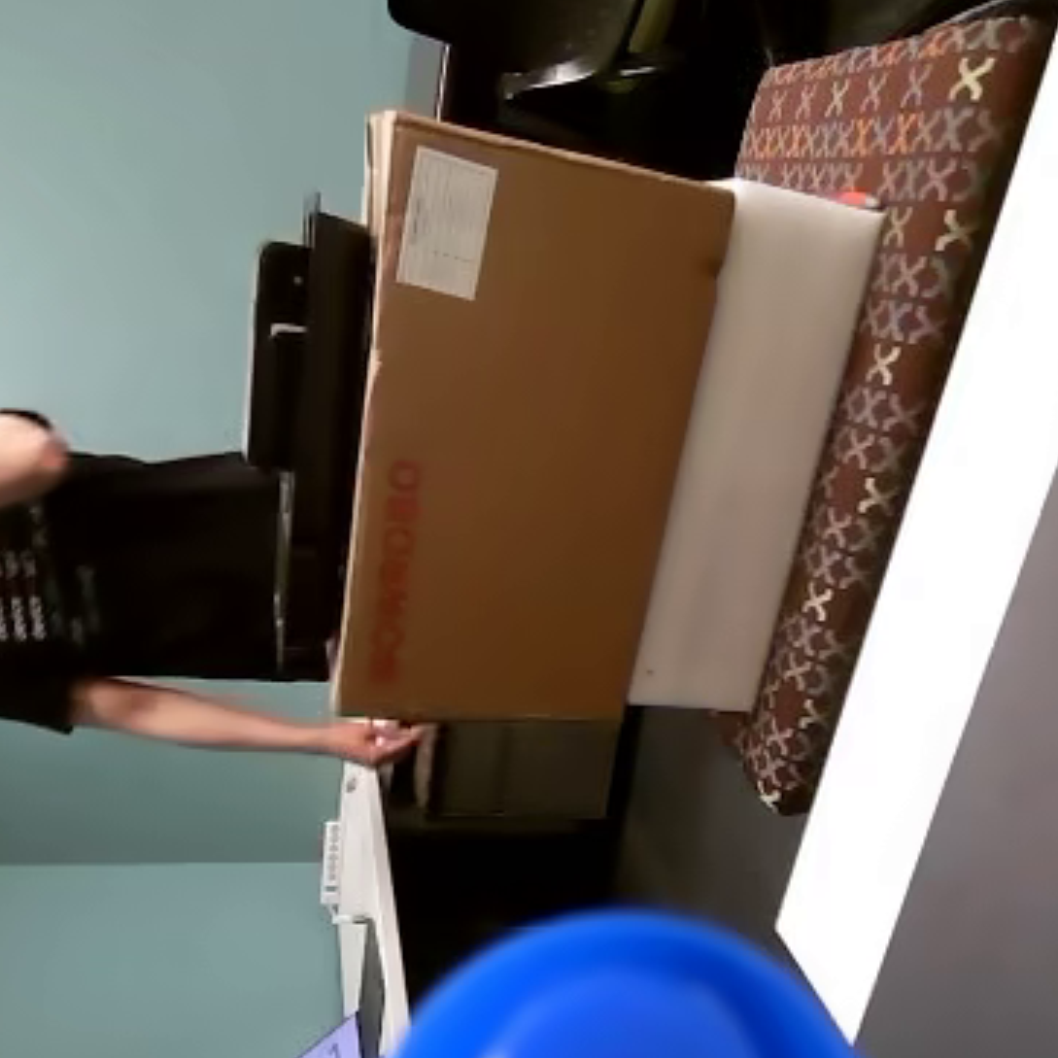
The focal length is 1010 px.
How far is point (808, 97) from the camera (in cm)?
83.3
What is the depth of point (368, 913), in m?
2.20
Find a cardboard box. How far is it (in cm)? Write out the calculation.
Location: (543, 295)
Endpoints: (517, 719), (552, 152)
Size in pixels = √((552 − 517)² + (719 − 152)²) = 568 px
True size ≈ 40.0 cm
Depth = focal length × true size / size in pixels = 1010 × 40.0 / 568 = 71.1 cm
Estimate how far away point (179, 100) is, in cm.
221.7
